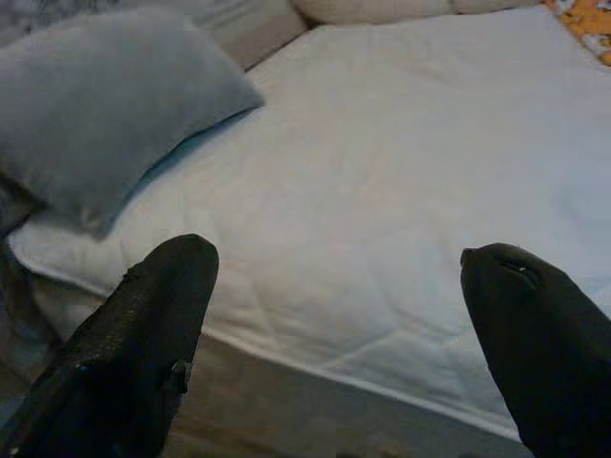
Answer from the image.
Tell me the distance from the viewpoint to point (244, 31).
The photo places point (244, 31) at a depth of 0.978 meters.

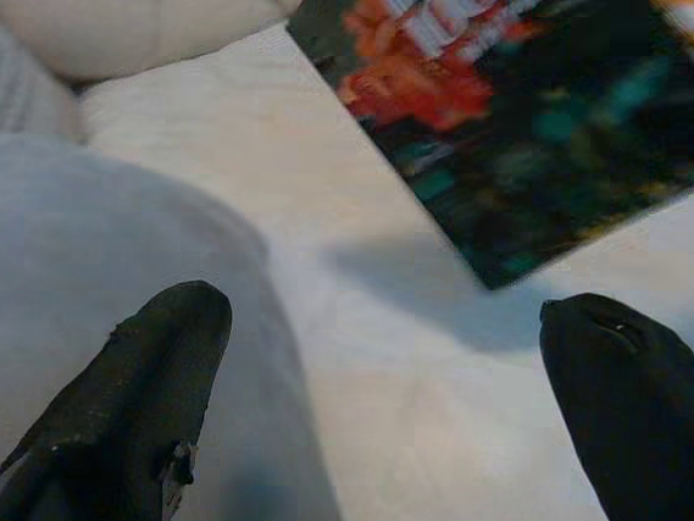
Tell me the distance from the viewpoint to point (612, 118).
The photo places point (612, 118) at a depth of 0.230 meters.

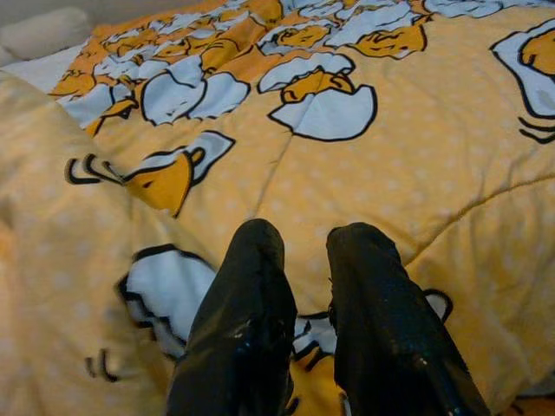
Tell me the distance from the viewpoint to point (305, 130).
The photo places point (305, 130) at a depth of 0.398 meters.

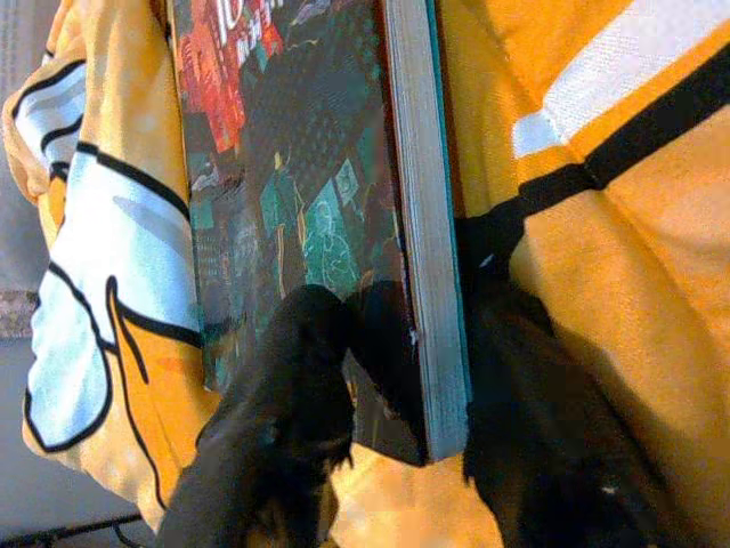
Tell me the distance from the viewpoint to point (643, 362).
The photo places point (643, 362) at a depth of 0.076 meters.

